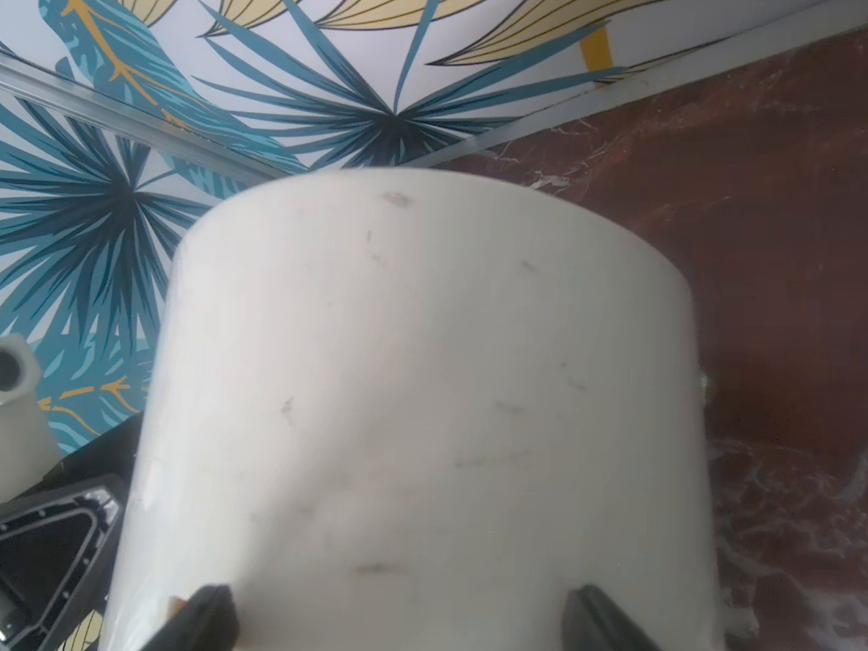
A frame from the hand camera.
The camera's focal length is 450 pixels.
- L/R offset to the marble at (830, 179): Right by 205 mm.
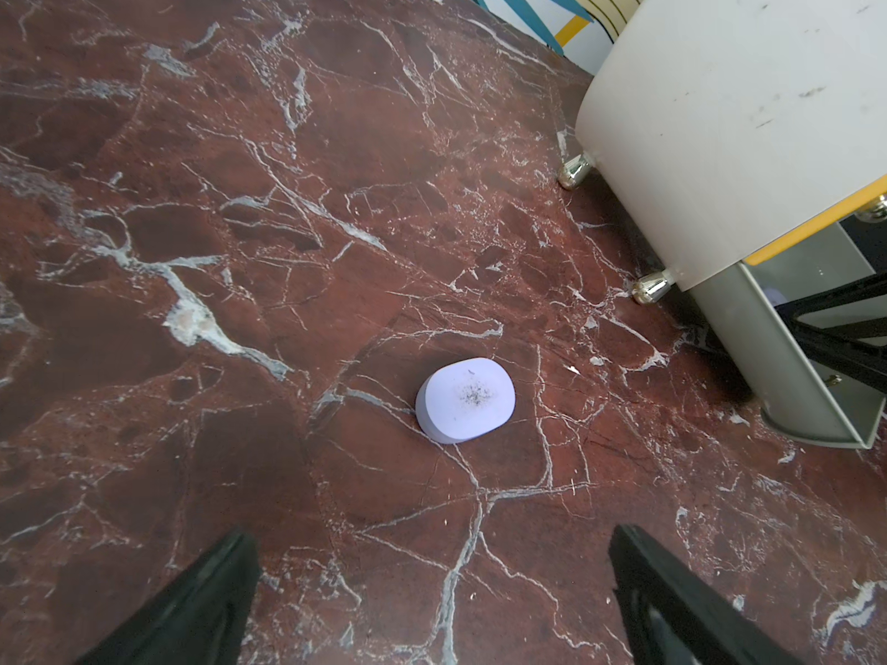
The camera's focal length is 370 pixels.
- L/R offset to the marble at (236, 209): Left by 121 mm.
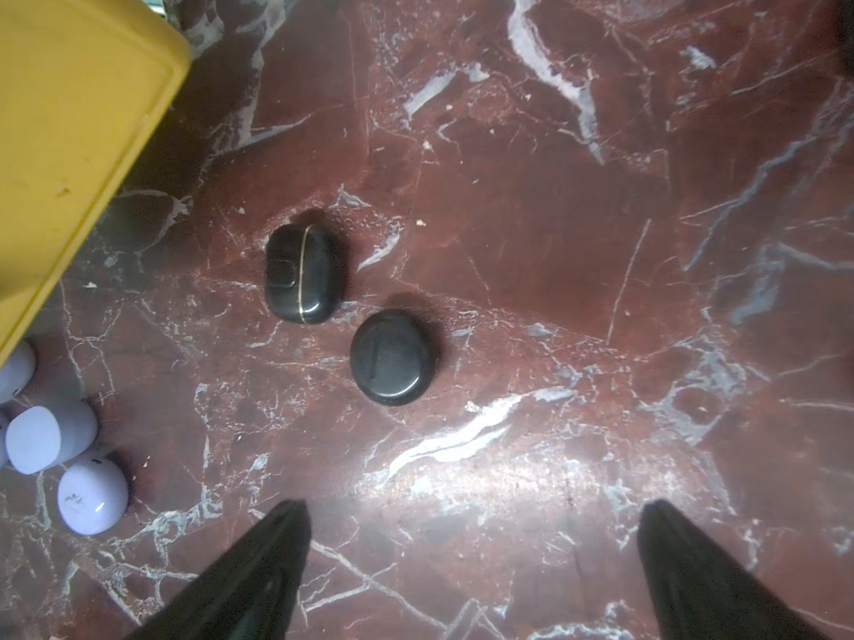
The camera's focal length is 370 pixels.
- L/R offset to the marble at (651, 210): Right by 87 mm.
